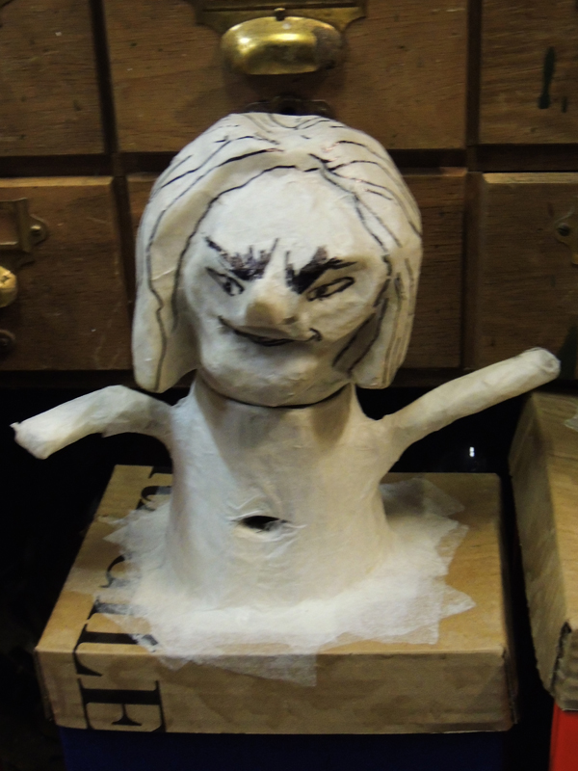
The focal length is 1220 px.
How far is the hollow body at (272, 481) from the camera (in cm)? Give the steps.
Endpoints: (171, 457), (397, 459)
Physical span: about 9.4 cm
Span in the image = sqrt((397 - 171)^2 + (459 - 457)^2) = 226 px
Distance from the camera = focal length * physical span / span in the image = 1220 * 9.4 / 226 = 50.7 cm
